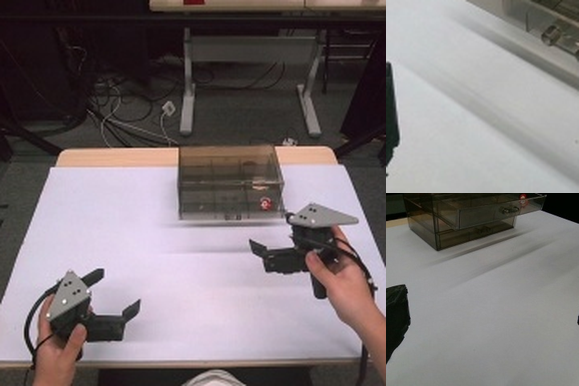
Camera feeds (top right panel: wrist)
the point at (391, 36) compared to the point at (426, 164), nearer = point at (426, 164)
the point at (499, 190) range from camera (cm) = 25
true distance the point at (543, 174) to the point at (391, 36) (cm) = 20
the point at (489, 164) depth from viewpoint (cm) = 27
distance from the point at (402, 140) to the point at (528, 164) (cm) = 9
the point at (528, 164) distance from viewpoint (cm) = 26
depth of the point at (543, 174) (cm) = 26
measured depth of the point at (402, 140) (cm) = 29
